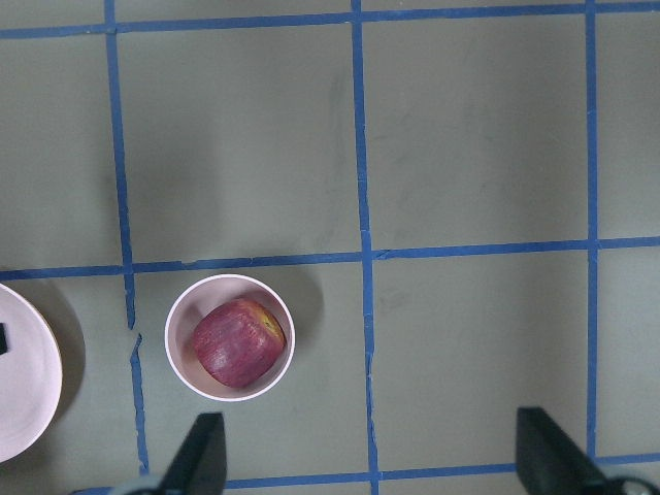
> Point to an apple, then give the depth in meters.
column 237, row 342, 0.454 meters
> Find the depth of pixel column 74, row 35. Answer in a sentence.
From the lens, pixel column 74, row 35 is about 0.471 meters away.
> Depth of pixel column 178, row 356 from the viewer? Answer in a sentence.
Judging by eye, pixel column 178, row 356 is 0.461 meters from the camera.
